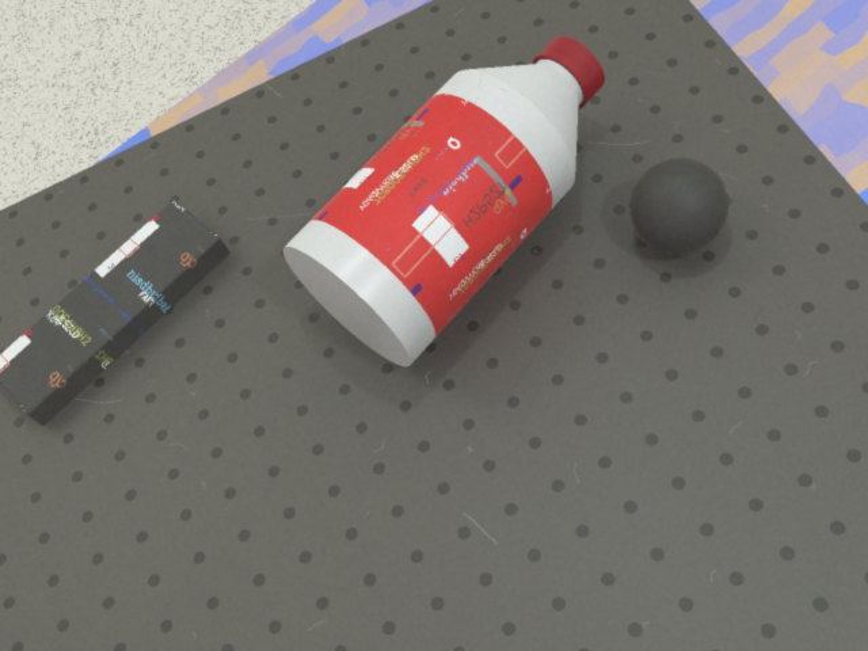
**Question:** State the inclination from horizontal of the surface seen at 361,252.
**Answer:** about 16 degrees

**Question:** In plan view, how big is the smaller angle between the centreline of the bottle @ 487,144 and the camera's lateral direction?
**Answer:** about 48 degrees

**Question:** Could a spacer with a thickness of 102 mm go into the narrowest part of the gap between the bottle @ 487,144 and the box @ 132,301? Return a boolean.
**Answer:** false

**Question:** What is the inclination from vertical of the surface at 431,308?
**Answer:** about 12 degrees

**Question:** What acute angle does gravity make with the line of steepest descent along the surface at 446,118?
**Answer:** about 82 degrees

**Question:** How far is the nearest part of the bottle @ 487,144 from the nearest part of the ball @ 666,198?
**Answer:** about 24 mm

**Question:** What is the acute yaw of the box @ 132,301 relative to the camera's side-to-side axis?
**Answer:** about 45 degrees

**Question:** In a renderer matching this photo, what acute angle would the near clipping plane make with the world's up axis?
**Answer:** about 58 degrees

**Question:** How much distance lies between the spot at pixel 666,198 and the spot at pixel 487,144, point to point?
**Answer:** about 74 mm

